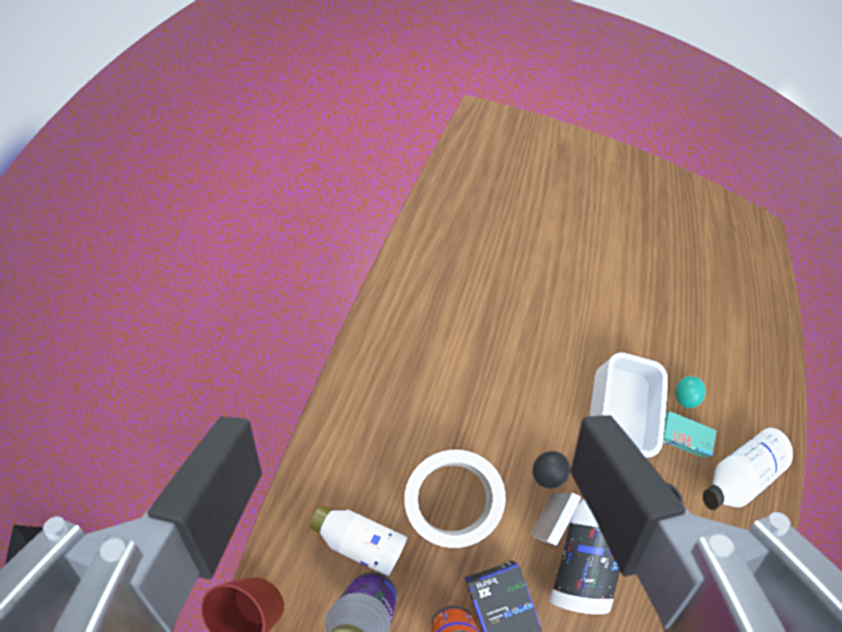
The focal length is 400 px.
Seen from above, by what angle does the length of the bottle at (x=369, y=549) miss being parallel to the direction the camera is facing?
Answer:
66 degrees
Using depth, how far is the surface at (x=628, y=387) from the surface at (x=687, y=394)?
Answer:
81 millimetres
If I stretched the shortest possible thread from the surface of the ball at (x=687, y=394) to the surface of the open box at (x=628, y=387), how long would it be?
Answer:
32 millimetres
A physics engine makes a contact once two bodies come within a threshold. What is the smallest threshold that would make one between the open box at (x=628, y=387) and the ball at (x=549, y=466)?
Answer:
40 millimetres
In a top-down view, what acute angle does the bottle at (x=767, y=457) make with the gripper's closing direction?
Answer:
16 degrees
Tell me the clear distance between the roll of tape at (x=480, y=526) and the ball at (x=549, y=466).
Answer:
41 millimetres
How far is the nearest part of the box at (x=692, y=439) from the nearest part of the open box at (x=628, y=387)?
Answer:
16 millimetres
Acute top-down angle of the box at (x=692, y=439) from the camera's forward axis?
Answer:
66 degrees
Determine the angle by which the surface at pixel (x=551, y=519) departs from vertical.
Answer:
1 degree
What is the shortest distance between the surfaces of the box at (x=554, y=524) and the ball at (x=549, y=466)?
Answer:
6 millimetres
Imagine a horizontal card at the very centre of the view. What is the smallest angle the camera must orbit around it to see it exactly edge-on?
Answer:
65 degrees
